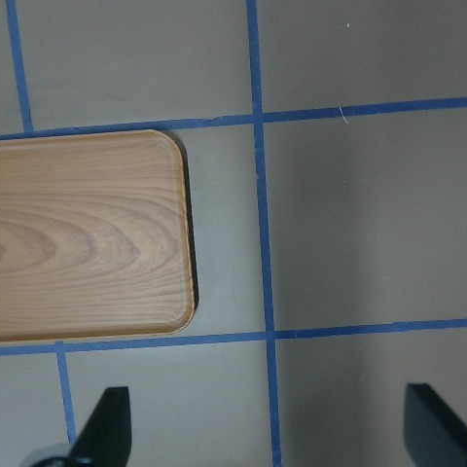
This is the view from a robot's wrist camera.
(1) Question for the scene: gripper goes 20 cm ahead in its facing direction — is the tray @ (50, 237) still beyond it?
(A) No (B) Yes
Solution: B
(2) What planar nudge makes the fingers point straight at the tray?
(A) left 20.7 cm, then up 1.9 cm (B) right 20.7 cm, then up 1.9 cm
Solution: A
